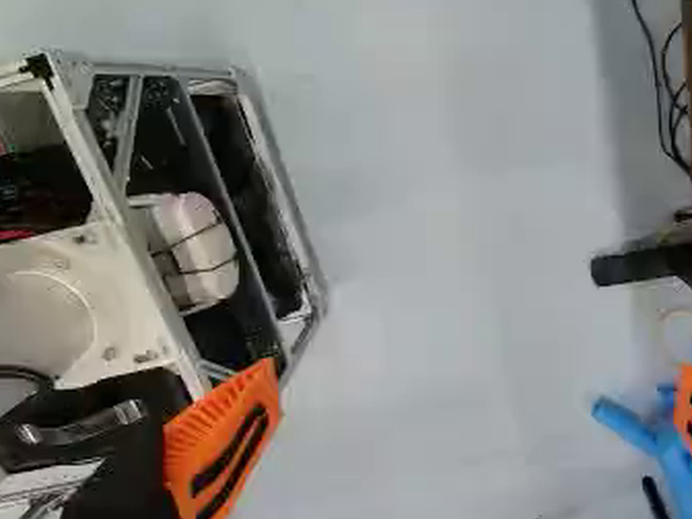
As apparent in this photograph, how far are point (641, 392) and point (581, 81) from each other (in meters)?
0.840

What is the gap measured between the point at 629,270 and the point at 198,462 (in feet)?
3.787

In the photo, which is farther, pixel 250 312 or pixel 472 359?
pixel 472 359

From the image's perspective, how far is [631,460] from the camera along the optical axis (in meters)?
1.276

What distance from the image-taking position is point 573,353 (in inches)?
47.08

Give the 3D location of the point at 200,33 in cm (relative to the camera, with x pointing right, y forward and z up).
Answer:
(-28.3, 111.8, 45.9)

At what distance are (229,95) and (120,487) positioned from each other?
93.6cm

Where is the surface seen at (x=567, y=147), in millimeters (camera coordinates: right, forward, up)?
(490, 1028, 254)

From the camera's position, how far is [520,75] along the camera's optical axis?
1003mm

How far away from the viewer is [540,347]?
3.971 ft

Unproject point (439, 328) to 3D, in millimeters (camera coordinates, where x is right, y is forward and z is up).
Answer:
(238, 1248, -179)

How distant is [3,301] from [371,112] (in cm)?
73.1

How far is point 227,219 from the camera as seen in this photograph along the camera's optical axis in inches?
32.90

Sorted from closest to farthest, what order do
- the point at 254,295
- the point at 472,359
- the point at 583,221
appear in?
1. the point at 254,295
2. the point at 583,221
3. the point at 472,359

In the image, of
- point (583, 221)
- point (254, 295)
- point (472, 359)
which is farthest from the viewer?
point (472, 359)

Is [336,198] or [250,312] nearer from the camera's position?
[250,312]

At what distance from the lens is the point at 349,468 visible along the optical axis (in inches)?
57.21

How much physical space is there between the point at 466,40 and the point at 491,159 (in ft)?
0.834

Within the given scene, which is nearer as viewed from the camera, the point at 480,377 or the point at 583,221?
the point at 583,221

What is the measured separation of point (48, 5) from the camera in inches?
45.76

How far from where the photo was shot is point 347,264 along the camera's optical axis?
1235 mm

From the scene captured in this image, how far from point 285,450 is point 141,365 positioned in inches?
34.69

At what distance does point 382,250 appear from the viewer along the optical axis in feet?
3.950
